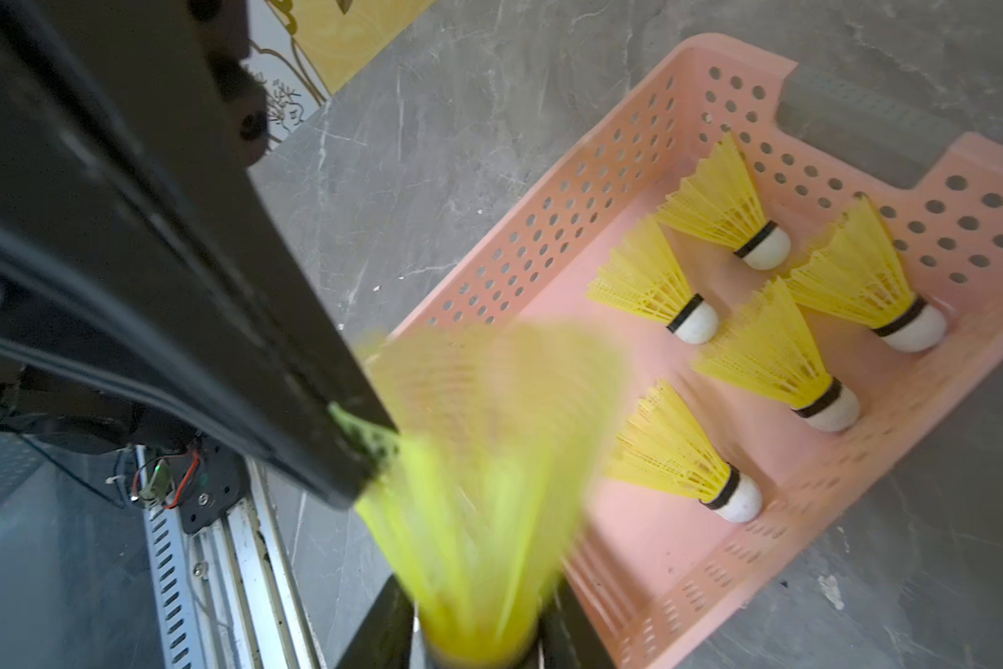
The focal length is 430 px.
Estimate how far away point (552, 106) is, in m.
0.39
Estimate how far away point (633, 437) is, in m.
0.25
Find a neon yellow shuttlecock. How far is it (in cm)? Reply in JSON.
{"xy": [714, 207], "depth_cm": 26.4}
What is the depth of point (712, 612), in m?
0.17
